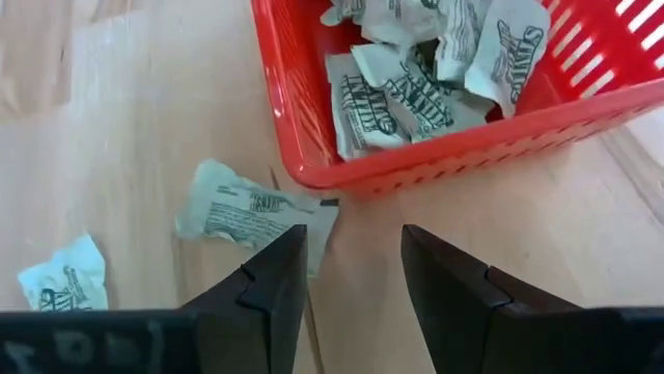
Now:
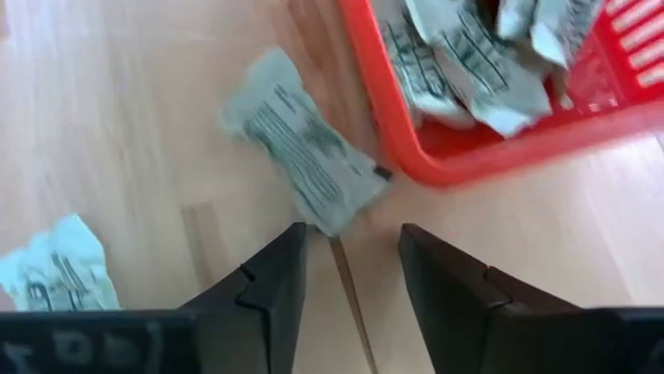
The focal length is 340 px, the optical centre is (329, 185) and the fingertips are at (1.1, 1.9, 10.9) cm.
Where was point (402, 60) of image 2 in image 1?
[355, 104]
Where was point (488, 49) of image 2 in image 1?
[429, 90]
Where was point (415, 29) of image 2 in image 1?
[365, 79]
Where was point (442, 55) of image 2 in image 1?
[390, 98]
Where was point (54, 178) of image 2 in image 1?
[80, 207]
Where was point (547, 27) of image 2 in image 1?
[481, 68]
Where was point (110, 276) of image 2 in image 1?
[106, 288]
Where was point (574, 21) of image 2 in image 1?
[513, 64]
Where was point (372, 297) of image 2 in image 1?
[333, 338]
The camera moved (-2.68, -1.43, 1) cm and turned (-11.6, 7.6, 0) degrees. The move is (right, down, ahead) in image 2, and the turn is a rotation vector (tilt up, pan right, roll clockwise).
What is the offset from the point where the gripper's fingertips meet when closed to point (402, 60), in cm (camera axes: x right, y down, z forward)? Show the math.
Match in image 1: (355, 104)
Lens distortion: small
With the camera's turn undone = (355, 104) rotated by (11.6, -7.6, 0) degrees = (310, 27)
Shift in x = 310 - 402 = -92 px
Pixels from centre = 310 - 329 = -19 px
Depth = (focal length × move right - pixels from centre × move ahead) / shift = (340 × (-2.68) - (-19) × 1) / (-92) = (-911.2 - (-19)) / (-92) = -892.2 / (-92) = 9.7 cm
Right of the camera = (x - centre x) × depth / focal length = (402 - 329) × 9.7 / 340 = 2.1 cm
Down from the camera = (y - centre y) × depth / focal length = (60 - 185) × 9.7 / 340 = -3.6 cm
From the fingertips = (right, down, depth) - fingertips = (2.1, -3.6, 9.7) - (1.1, 1.9, 10.9) = (1.0, -5.5, -1.2) cm
Would the fingertips close on that exact spot? no
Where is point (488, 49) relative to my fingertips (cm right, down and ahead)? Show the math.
Match in image 1: (429, 90)
Lens distortion: small
With the camera's turn undone = (429, 90) rotated by (11.6, -7.6, 0) degrees = (387, 15)
Shift in x = 387 - 488 = -101 px
Pixels from centre = 387 - 329 = 58 px
Depth = (focal length × move right - pixels from centre × move ahead) / shift = (340 × (-2.68) - 58 × 1) / (-101) = (-911.2 - 58) / (-101) = -969.2 / (-101) = 9.6 cm
Right of the camera = (x - centre x) × depth / focal length = (488 - 329) × 9.6 / 340 = 4.5 cm
Down from the camera = (y - centre y) × depth / focal length = (49 - 185) × 9.6 / 340 = -3.8 cm
From the fingertips = (right, down, depth) - fingertips = (4.5, -3.8, 9.6) - (1.1, 1.9, 10.9) = (3.4, -5.7, -1.3) cm
Would the fingertips close on that exact spot? no
